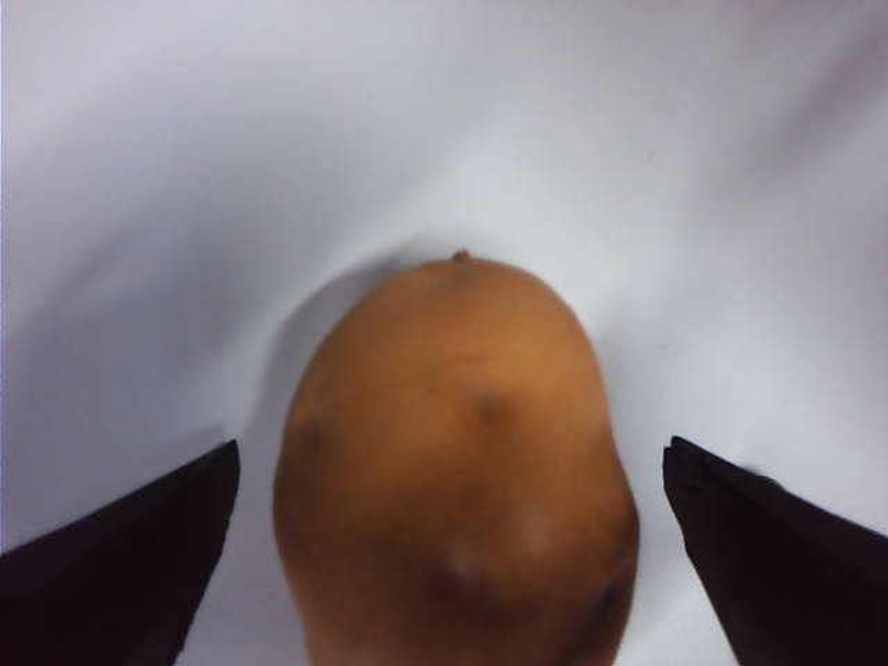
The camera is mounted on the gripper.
(1) How much distance separates the camera from the potato at 458,472?
Solution: About 100 mm.
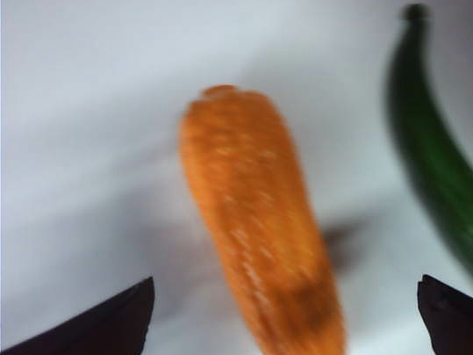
(2) How much distance separates the camera from the corn at 264,236?
Solution: About 145 mm.
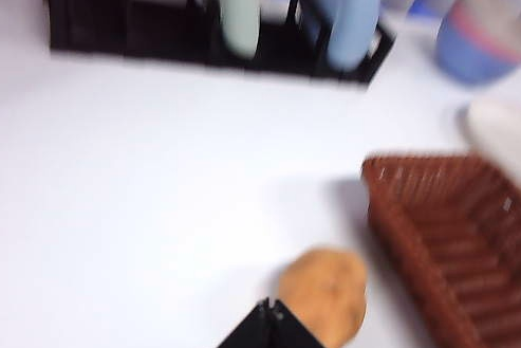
(3) How much distance separates the camera from the potato at 323,294?
Solution: About 334 mm.
